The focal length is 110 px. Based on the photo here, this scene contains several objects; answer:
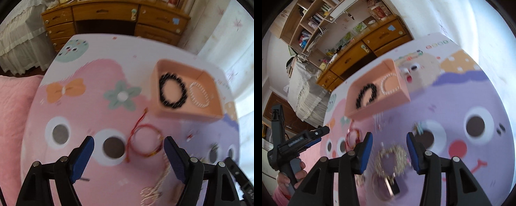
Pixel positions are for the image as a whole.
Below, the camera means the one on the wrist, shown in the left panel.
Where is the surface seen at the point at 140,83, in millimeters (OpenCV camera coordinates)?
(29, -43, 240)

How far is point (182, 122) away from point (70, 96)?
252 mm

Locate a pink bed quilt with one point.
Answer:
(8, 113)

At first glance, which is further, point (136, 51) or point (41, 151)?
point (136, 51)

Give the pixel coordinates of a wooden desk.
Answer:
(111,14)

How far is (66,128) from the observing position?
184 mm

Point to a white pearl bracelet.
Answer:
[199,94]

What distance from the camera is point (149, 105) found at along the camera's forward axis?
0.719ft

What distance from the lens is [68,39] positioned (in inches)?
29.65

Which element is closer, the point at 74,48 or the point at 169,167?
the point at 169,167

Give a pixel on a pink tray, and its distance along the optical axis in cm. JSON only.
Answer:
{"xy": [165, 112], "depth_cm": 17.4}

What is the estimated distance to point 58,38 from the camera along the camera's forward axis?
72.6 cm

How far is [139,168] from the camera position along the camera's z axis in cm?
16.6

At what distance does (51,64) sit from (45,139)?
0.22m

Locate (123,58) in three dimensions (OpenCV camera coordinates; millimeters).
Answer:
(-9, -119, 270)

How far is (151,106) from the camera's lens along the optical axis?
0.21 meters

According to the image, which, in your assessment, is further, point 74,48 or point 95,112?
point 74,48

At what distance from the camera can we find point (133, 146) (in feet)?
0.60

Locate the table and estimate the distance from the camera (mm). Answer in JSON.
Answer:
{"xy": [97, 113], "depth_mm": 203}

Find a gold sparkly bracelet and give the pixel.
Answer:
(151, 193)

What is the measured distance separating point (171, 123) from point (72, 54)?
32.2 cm

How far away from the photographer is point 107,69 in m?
0.25
